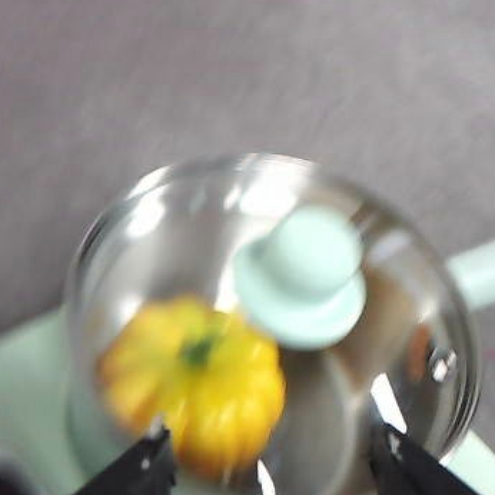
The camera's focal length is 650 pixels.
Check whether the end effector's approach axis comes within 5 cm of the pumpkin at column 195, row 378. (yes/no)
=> no
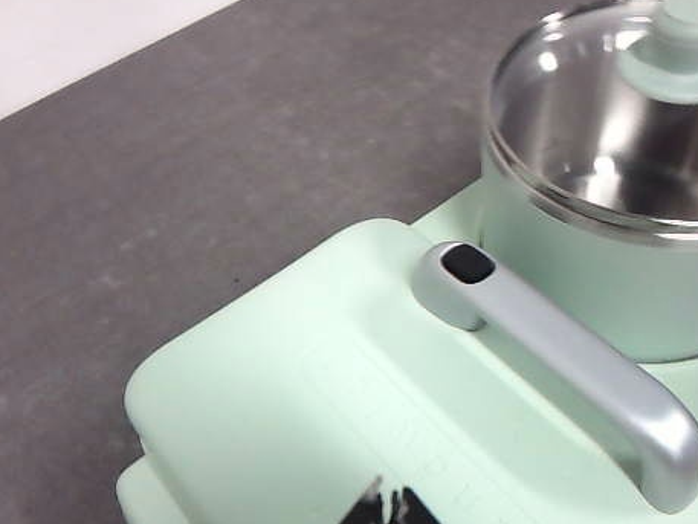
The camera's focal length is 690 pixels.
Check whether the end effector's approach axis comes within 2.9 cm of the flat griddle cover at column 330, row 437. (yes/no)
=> no
